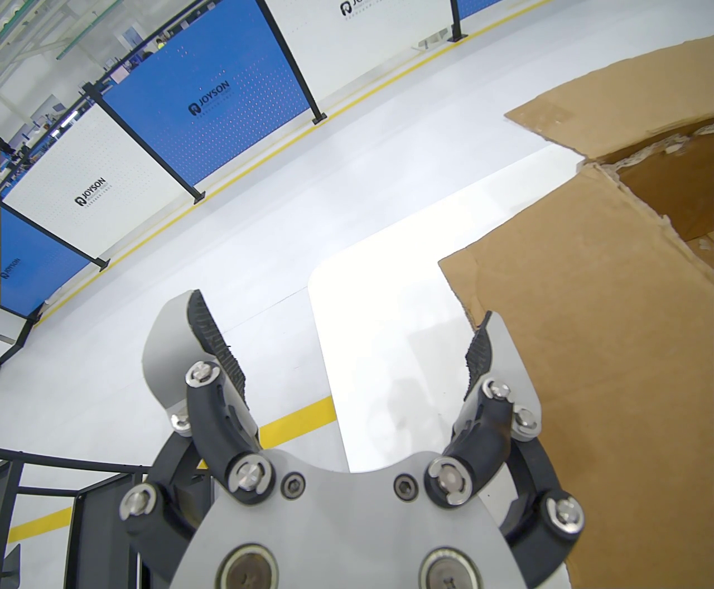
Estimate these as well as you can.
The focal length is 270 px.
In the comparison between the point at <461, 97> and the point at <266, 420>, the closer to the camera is the point at <266, 420>.
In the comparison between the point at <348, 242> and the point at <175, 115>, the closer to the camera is the point at <348, 242>.
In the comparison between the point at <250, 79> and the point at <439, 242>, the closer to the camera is the point at <439, 242>.
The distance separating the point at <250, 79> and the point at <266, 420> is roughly 2.5 meters.
